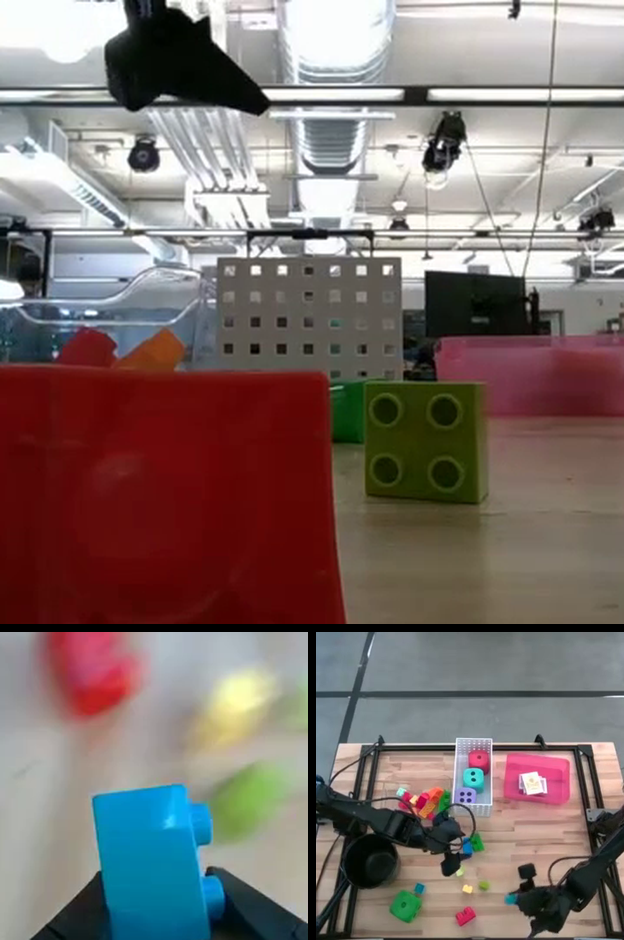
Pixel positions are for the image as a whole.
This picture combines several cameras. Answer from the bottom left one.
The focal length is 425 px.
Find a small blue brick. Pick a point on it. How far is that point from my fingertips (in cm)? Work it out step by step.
Where the fingertips would meet: at (169, 894), depth ≈ 10.9 cm
Small blue brick: at (154, 866), depth ≈ 8.5 cm
Ahead = object depth - fingertip depth = 8.5 - 10.9 = -2.4 cm
Right of the fingertips ≈ -0.5 cm
Down from the fingertips ≈ -1.0 cm
Straight-line distance = sqrt(ahead^2 + right^2 + down^2) = sqrt((-2.4)^2 + (-0.5)^2 + (-1.0)^2) = 2.6 cm
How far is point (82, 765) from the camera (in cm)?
23.0
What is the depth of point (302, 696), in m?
0.257
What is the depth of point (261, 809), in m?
0.206
